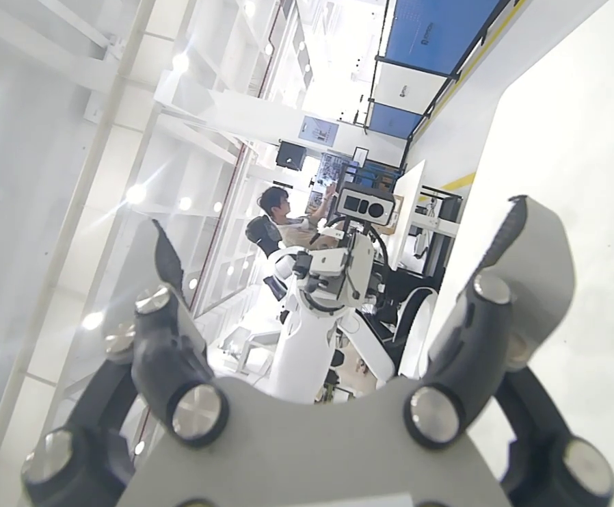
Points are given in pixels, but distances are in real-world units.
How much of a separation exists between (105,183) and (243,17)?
402.1 cm

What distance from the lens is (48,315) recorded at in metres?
4.306

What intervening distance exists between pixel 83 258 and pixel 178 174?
184.9cm

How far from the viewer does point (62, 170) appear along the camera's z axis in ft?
13.096

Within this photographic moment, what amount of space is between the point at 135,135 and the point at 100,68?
0.920 m

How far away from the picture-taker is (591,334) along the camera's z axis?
257mm

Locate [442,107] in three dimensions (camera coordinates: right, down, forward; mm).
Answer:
(1799, -1917, 3631)

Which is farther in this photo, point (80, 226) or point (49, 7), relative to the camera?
point (80, 226)

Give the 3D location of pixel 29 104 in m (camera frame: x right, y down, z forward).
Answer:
(-3.063, -1.688, 3.366)

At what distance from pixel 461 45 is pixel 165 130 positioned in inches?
166.31

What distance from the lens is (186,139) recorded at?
16.463 ft

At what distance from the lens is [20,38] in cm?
300.4

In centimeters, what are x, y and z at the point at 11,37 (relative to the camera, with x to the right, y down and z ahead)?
(-296.5, -219.6, 294.4)

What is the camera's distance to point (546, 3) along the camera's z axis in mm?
1598

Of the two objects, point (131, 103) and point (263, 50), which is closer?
point (131, 103)

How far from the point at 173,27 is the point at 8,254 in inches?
142.51

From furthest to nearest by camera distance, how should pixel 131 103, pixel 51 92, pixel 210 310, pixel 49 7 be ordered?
1. pixel 210 310
2. pixel 131 103
3. pixel 51 92
4. pixel 49 7

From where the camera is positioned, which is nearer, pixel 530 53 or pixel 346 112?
pixel 530 53

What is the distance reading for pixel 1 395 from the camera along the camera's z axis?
14.766 feet

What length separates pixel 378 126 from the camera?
17.252 ft

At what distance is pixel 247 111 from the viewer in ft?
17.225

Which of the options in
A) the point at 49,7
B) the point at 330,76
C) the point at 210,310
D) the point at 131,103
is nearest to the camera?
the point at 49,7

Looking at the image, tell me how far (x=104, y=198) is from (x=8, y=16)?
2.050 m
